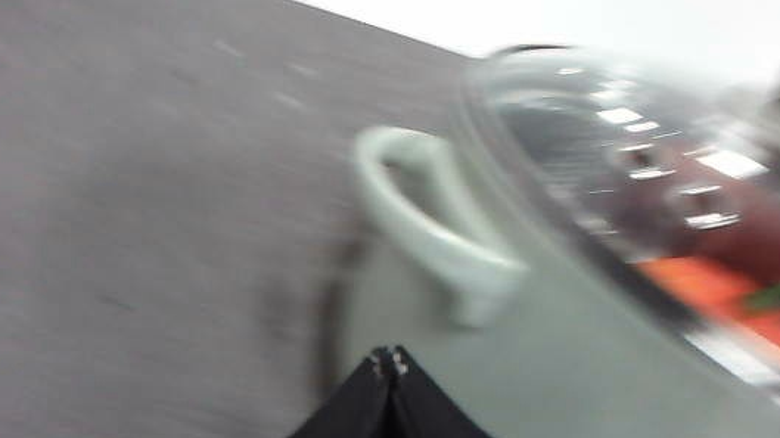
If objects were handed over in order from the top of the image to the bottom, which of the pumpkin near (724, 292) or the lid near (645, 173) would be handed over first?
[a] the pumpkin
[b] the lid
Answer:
b
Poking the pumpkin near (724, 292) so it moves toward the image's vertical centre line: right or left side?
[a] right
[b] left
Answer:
a
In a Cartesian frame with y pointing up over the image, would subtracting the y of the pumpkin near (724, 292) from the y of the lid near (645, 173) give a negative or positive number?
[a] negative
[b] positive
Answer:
b
